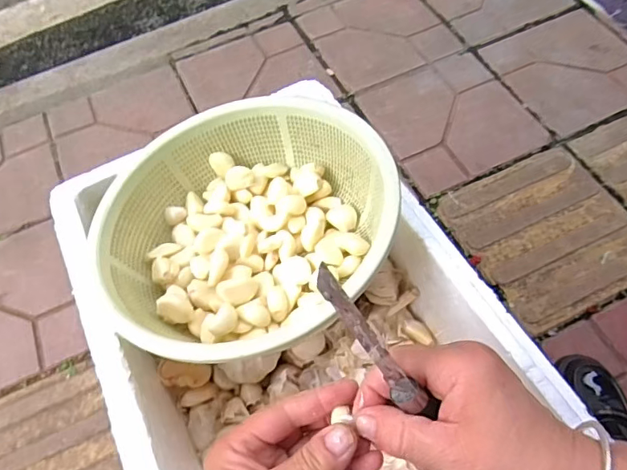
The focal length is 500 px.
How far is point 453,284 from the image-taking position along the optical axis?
0.384 m

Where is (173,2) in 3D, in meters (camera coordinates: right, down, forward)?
(-0.386, -0.641, 1.365)

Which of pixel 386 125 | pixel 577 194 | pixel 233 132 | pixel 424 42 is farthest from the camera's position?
pixel 424 42

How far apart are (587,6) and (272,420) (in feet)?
4.210

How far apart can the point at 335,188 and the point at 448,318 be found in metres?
0.164

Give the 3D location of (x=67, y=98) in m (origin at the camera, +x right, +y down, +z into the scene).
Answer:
(-0.554, -0.308, 1.119)

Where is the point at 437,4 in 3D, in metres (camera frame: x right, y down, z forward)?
(0.299, -0.554, 1.187)

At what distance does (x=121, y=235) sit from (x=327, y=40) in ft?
2.878

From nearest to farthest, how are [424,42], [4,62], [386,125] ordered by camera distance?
[386,125] → [424,42] → [4,62]

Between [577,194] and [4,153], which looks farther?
[4,153]

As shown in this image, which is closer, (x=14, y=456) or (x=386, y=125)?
(x=14, y=456)

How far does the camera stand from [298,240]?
45.5 centimetres

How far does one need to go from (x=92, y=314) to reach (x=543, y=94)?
3.203 ft

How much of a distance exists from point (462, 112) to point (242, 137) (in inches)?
26.19

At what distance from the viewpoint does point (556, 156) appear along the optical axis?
3.126ft

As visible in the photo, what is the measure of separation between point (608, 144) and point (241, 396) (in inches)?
34.38

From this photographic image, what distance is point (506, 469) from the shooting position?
22.5cm

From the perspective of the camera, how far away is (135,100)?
1.101 m

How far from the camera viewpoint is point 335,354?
471 millimetres

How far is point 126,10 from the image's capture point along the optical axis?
1.356m

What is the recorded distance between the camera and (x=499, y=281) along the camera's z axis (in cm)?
81.7

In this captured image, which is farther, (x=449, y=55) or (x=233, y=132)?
(x=449, y=55)

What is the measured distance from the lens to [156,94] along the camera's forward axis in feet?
3.631
